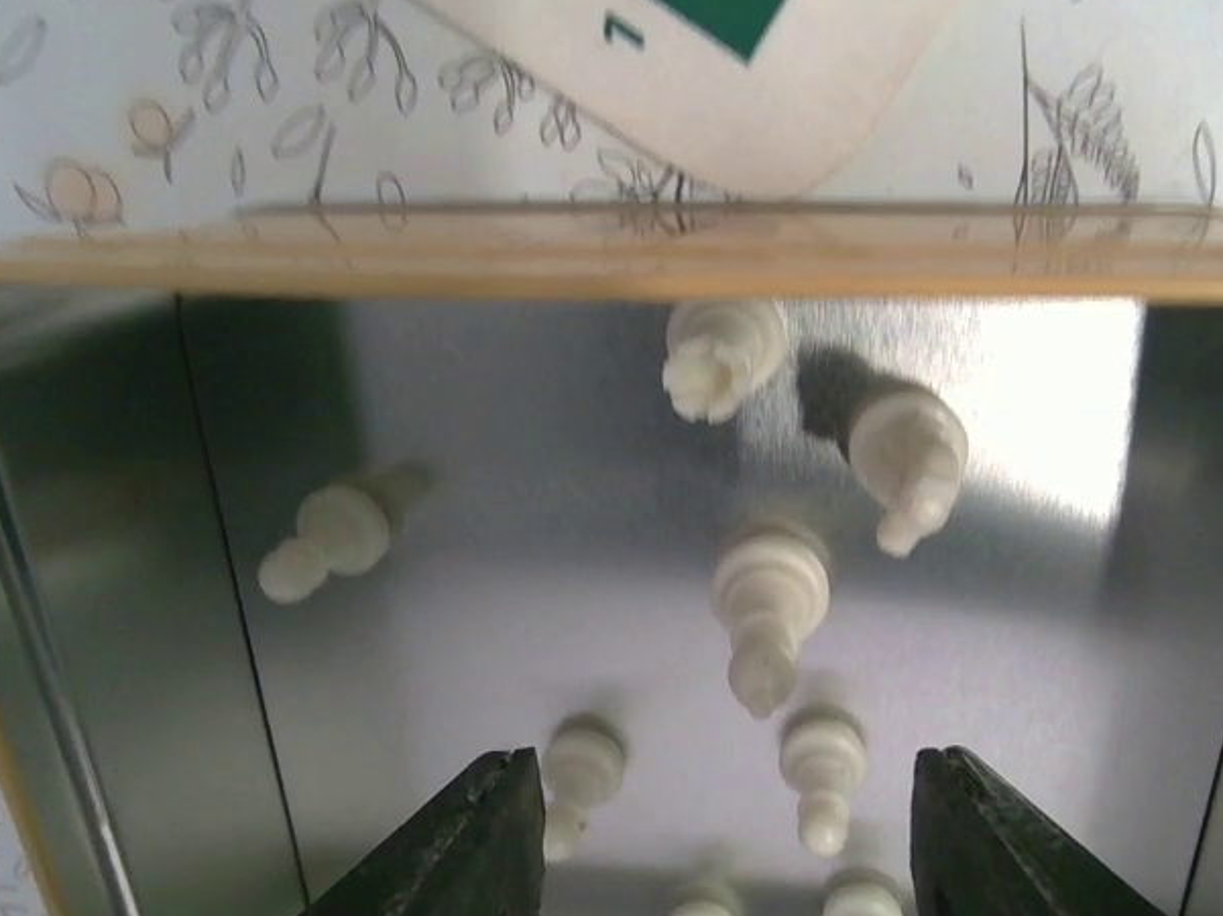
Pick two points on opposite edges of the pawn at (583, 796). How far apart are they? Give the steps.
Physical size: about 2.1 cm
Edges: (583, 723), (583, 837)
Size in pixels = 837 - 723 = 114 px
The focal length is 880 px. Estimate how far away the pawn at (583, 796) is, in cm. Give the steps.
Depth = focal length * physical size / size in pixels = 880 * 2.1 / 114 = 16.2 cm
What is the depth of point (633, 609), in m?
0.16
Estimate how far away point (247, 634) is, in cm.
17.4
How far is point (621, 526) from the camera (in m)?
0.15
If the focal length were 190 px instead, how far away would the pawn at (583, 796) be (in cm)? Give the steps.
Depth = focal length * physical size / size in pixels = 190 * 2.1 / 114 = 3.5 cm
